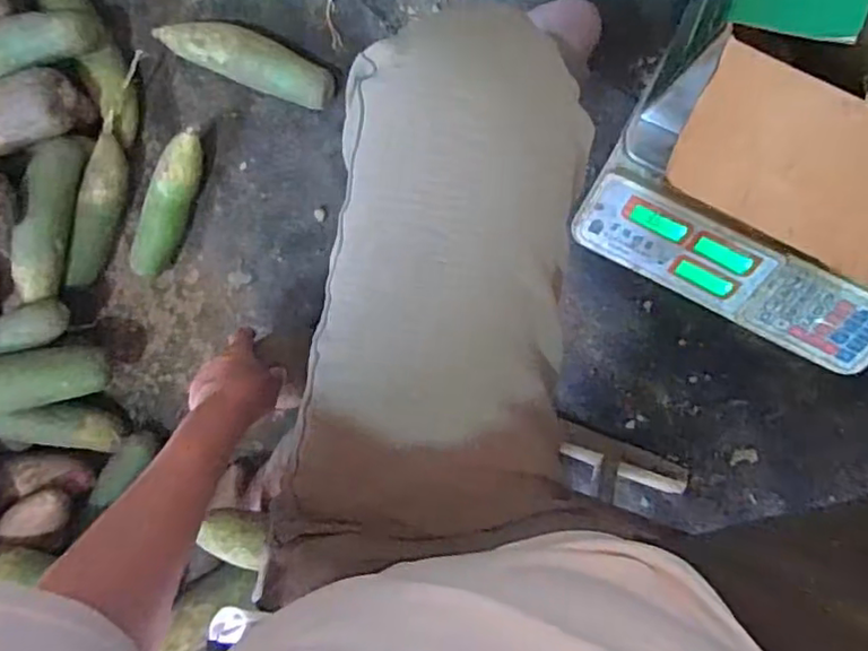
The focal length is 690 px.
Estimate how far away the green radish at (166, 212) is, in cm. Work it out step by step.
Opposite edges: (194, 126), (144, 278)
Physical span ≈ 18.2 cm
Span in the image = sqrt((194 - 144)^2 + (278 - 126)^2) = 160 px
Depth = focal length * physical span / span in the image = 690 * 18.2 / 160 = 78.5 cm
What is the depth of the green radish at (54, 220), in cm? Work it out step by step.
Opposite edges: (63, 136), (27, 304)
Physical span ≈ 19.1 cm
Span in the image = sqrt((63 - 27)^2 + (304 - 136)^2) = 172 px
Depth = focal length * physical span / span in the image = 690 * 19.1 / 172 = 76.6 cm
